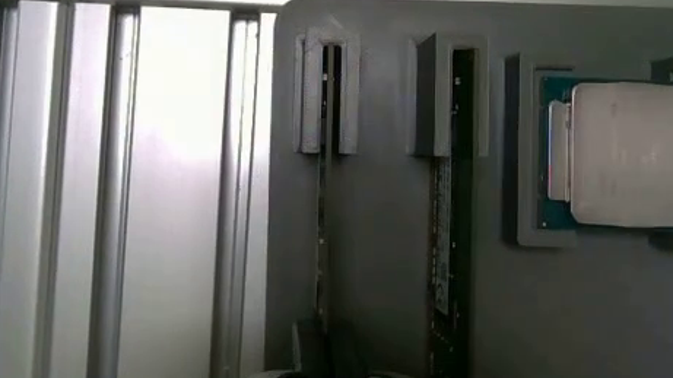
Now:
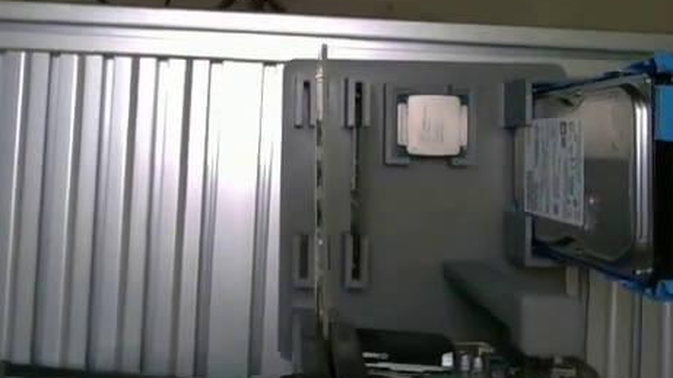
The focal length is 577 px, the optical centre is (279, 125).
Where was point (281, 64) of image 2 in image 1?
[270, 14]
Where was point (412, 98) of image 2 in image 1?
[582, 91]
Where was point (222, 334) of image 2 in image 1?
out of view
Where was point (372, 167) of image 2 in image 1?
[482, 248]
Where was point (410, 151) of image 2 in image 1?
[580, 215]
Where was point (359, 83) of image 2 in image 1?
[464, 53]
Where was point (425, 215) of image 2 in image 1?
[602, 361]
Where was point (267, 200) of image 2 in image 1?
[240, 316]
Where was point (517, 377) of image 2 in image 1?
out of view
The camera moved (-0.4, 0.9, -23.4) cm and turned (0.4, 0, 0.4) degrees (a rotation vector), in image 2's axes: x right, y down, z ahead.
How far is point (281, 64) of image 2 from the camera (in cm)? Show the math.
Match in image 1: (270, 14)
Lens distortion: small
With the camera's turn undone = (270, 14) rotated by (-0.4, 0, -0.4) degrees = (269, 18)
Shift in y = 18 − 64 = -46 px
Pixels from centre = 18 − 125 = -107 px
Depth = (focal length × move down − pixels from centre × move ahead) / shift = (577 × 0.9 − (-107) × (-23.4)) / (-46) = (519.3 − 2503.8) / (-46) = -1984.5 / (-46) = 43.1 cm
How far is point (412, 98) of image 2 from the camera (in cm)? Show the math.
Match in image 1: (582, 91)
Lens distortion: small
With the camera's turn undone = (582, 91) rotated by (-0.4, 0, -0.4) degrees = (582, 93)
Shift in x = 582 − 412 = 170 px
Pixels from centre = 582 − 279 = 303 px
Depth = (focal length × move right − pixels from centre × move ahead) / shift = (577 × (-0.4) − 303 × (-23.4)) / 170 = (-230.8 − (-7090.2)) / 170 = 6859.4 / 170 = 40.3 cm
